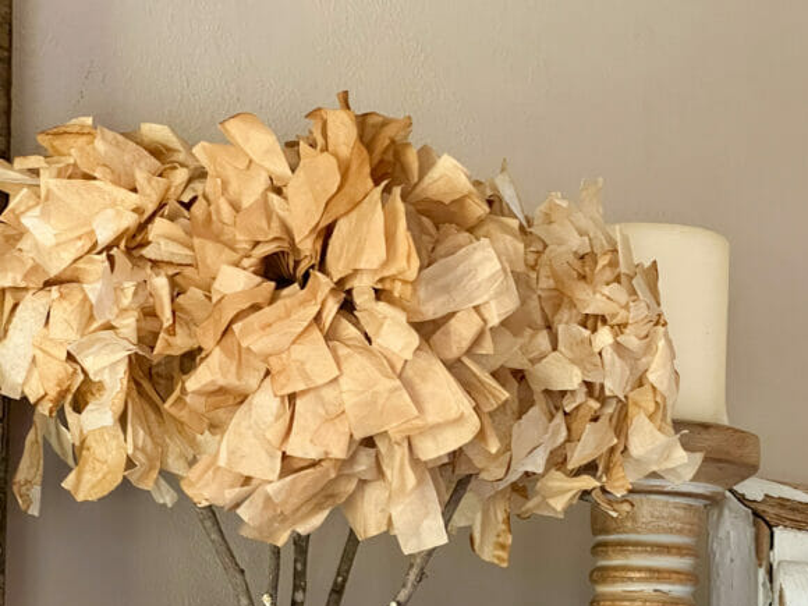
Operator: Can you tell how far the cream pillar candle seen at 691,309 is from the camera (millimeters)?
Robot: Roughly 1557 mm from the viewpoint.
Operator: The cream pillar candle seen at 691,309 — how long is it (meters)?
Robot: It measures roughly 0.125 m.
